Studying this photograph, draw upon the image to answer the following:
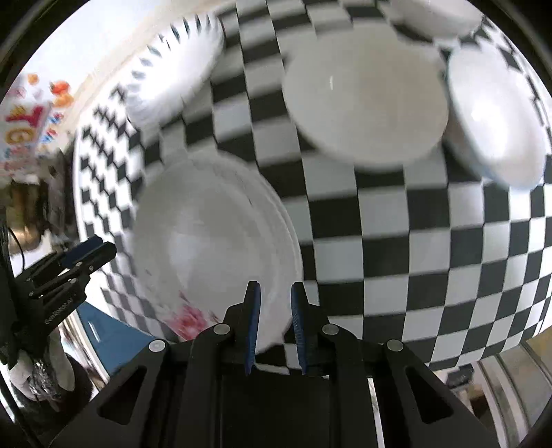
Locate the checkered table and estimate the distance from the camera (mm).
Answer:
[414, 276], 157 mm

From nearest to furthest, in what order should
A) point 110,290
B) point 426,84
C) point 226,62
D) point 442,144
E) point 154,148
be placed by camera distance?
point 426,84
point 442,144
point 226,62
point 154,148
point 110,290

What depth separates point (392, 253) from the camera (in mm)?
162

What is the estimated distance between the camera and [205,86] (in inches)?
7.57

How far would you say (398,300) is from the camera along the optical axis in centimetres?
16.5

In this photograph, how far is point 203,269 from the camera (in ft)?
0.731

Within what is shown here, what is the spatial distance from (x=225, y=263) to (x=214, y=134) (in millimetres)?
134

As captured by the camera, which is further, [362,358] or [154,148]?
[154,148]

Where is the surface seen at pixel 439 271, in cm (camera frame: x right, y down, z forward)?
(14.9, 3.3, 14.8)

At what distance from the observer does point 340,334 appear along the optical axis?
0.073 meters

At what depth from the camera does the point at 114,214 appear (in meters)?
0.286

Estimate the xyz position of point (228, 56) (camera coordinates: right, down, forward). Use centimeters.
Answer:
(-5.2, -20.5, 17.6)

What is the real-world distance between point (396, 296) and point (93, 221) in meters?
0.517

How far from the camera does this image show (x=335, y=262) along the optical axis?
7.11 inches

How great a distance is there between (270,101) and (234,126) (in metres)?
0.044

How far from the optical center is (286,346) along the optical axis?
8.41 inches

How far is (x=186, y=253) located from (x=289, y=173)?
140 millimetres

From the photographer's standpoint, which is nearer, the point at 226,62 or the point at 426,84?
the point at 426,84
